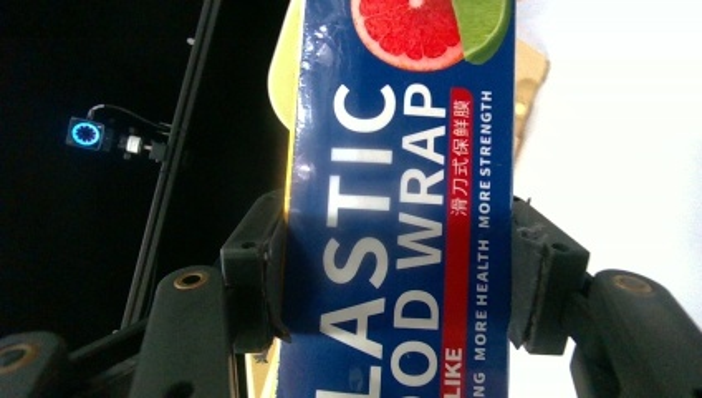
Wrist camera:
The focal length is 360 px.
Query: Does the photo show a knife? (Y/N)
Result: N.
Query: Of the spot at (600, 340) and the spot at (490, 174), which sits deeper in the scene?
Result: I'd go with the spot at (490, 174).
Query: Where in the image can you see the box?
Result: (398, 249)
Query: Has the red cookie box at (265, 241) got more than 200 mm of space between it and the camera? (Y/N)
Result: I don't see any red cookie box in this image.
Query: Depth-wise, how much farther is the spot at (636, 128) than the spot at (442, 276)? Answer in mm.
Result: It's 145 mm deeper.
